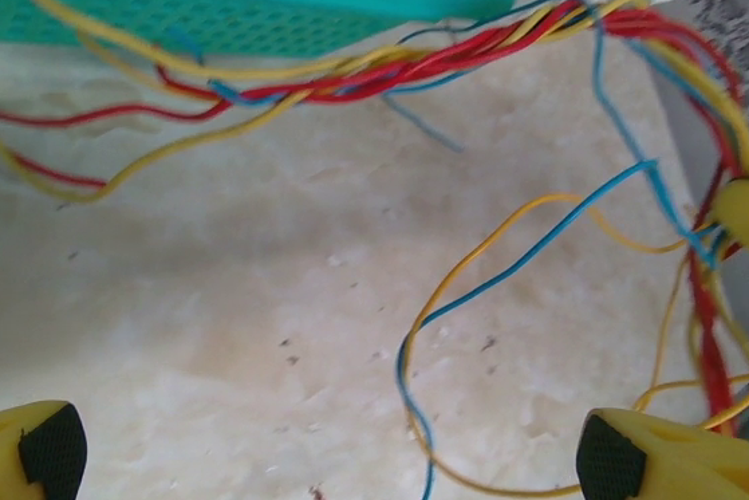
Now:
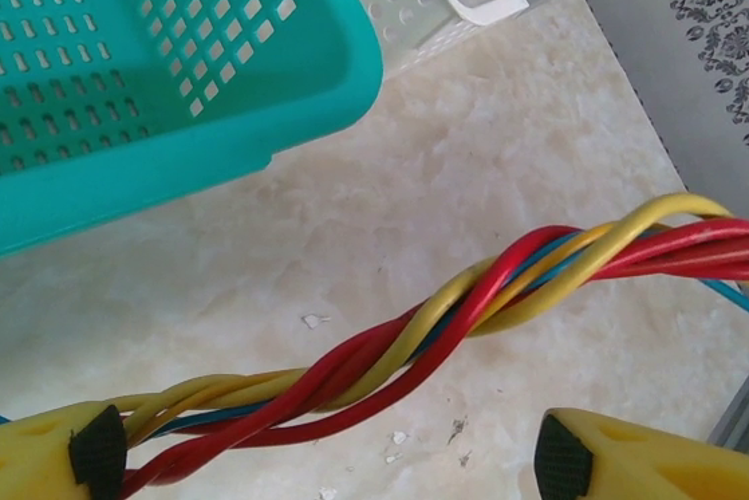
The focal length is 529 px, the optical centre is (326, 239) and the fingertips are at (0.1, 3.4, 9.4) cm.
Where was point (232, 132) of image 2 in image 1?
out of view
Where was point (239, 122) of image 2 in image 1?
out of view
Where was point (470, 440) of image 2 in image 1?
[499, 356]
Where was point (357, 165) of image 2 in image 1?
[441, 109]
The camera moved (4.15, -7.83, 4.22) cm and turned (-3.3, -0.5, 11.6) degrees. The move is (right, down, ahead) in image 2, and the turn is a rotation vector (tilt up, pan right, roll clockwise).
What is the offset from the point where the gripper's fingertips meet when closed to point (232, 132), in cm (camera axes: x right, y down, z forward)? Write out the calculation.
Same point in image 1: out of view, so can't triangulate
Depth by eye ~ 14.2 cm
Right of the camera = (x - centre x) * depth / focal length = (232 - 326) * 14.2 / 529 = -2.5 cm
Down from the camera = (y - centre y) * depth / focal length = (132 - 239) * 14.2 / 529 = -2.9 cm
Offset = (right, down, depth) - fingertips = (-2.5, -2.9, 14.2) - (0.1, 3.4, 9.4) = (-2.6, -6.3, 4.8) cm
Would the fingertips close on that exact spot? no
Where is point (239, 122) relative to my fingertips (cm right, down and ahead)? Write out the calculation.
Same point in image 1: out of view, so can't triangulate
Depth by eye ~ 14.4 cm
Right of the camera = (x - centre x) * depth / focal length = (239 - 326) * 14.4 / 529 = -2.4 cm
Down from the camera = (y - centre y) * depth / focal length = (122 - 239) * 14.4 / 529 = -3.2 cm
Offset = (right, down, depth) - fingertips = (-2.4, -3.2, 14.4) - (0.1, 3.4, 9.4) = (-2.5, -6.6, 5.0) cm
Would the fingertips close on that exact spot? no
